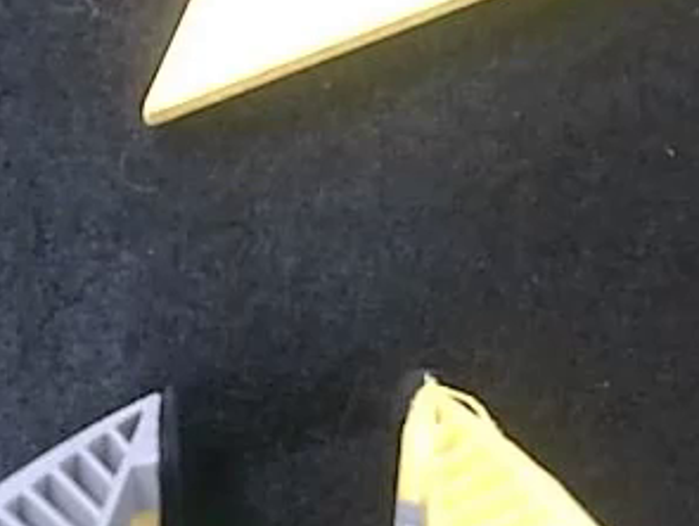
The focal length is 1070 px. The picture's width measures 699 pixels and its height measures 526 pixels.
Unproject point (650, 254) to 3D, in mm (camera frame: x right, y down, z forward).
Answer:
(36, -1, 136)

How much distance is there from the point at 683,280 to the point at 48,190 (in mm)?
77

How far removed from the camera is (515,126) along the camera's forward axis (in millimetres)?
134

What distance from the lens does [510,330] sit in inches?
5.21

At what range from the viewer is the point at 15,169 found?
0.12 m

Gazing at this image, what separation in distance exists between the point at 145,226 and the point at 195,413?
0.02m

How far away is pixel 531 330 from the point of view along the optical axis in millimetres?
133

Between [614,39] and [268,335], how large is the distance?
56 millimetres

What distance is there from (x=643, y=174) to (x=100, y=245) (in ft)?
0.22

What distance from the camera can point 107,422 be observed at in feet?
0.38

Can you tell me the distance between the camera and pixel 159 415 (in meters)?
0.12

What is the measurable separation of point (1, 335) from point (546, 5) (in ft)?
0.25

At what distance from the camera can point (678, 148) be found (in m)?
0.14

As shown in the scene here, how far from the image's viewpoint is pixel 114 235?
0.13 m

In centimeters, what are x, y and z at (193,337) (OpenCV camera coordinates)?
(-1.8, 0.9, 12.7)

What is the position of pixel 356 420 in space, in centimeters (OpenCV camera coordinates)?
(0.1, 1.8, 12.7)

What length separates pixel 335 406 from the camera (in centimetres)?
12.7
